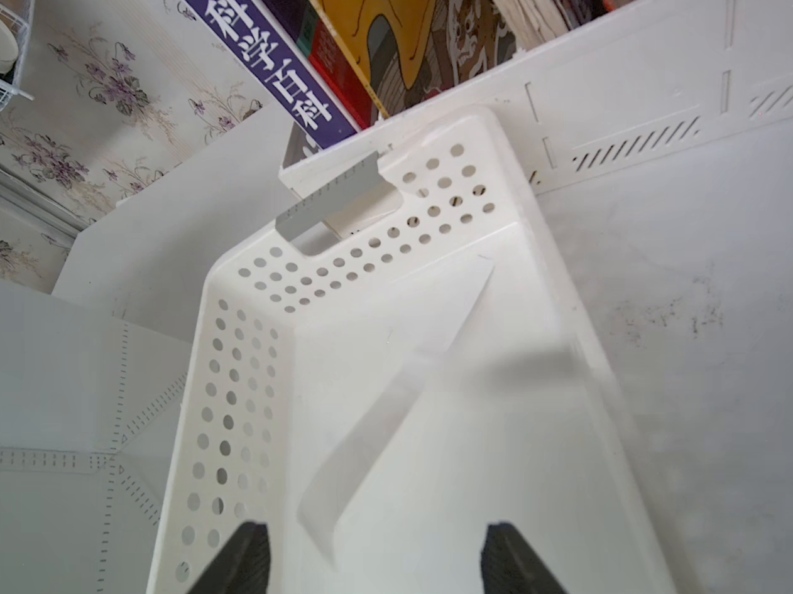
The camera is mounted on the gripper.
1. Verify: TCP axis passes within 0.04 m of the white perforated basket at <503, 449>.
Nope
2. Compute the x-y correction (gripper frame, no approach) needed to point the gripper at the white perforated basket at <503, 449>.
Right 6.7 cm and down 6.8 cm
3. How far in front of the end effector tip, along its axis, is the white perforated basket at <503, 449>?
9.8 cm
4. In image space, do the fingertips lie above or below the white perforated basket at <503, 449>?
Below
